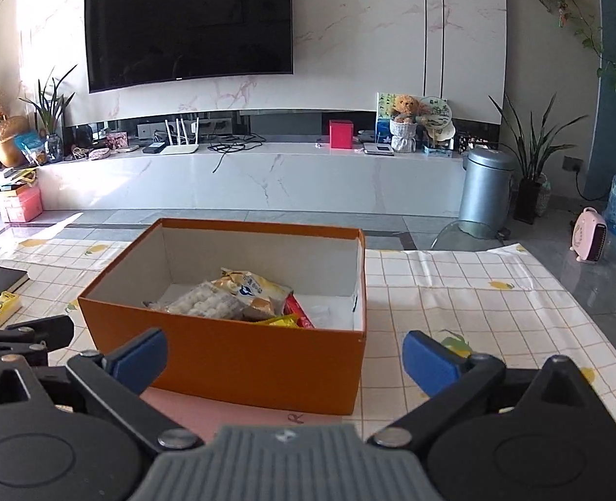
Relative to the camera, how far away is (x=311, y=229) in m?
0.48

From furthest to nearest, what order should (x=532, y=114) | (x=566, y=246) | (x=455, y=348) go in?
(x=532, y=114) > (x=566, y=246) > (x=455, y=348)

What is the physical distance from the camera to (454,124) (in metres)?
1.82

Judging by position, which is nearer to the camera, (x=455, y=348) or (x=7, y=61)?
(x=455, y=348)

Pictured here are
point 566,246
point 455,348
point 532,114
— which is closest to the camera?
point 455,348

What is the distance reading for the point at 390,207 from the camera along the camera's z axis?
1.81 meters

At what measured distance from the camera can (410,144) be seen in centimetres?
177.9

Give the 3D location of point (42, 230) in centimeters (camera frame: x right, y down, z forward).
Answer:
(-148.2, -10.8, 165.2)

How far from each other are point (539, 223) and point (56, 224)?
2.75 metres

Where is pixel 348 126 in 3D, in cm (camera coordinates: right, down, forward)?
(21.0, -62.9, 178.0)

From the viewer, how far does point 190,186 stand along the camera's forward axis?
1804 mm

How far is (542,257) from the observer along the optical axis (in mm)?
1465

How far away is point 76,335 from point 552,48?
245.3cm

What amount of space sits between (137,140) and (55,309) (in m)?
1.77

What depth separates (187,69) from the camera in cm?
165.1

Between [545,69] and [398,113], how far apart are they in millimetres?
1008

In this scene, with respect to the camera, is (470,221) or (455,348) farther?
(470,221)

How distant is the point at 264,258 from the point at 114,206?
5.690 ft

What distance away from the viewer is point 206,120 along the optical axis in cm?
186.8

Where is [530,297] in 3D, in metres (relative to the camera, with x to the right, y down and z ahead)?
(0.368, 0.078, 0.521)

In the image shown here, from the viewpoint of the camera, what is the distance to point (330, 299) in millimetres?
523

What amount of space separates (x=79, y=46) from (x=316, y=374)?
2310 millimetres

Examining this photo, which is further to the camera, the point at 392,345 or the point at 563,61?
the point at 563,61
